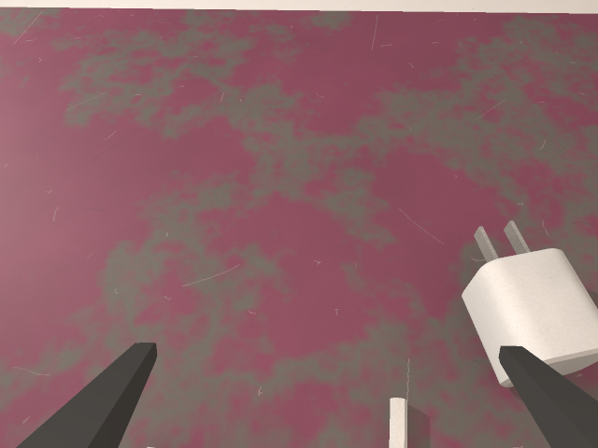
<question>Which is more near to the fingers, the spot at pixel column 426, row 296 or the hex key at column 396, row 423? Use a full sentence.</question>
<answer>Checking the spot at pixel column 426, row 296 against the hex key at column 396, row 423, the one nearer my gripper is the hex key at column 396, row 423.</answer>
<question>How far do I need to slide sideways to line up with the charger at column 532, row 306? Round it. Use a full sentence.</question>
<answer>The horizontal offset in the image from the tool tip to the charger at column 532, row 306 is 0.07 m to the right.</answer>
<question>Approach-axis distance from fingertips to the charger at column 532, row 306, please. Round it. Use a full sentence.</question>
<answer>Measured along the approach axis, the fingertips are short of the charger at column 532, row 306 by 0.01 m.</answer>
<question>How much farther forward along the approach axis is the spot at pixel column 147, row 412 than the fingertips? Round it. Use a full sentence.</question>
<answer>Measured along the approach axis, the fingertips are short of the spot at pixel column 147, row 412 by 0.01 m.</answer>
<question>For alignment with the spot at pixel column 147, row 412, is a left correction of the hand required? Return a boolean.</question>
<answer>True</answer>
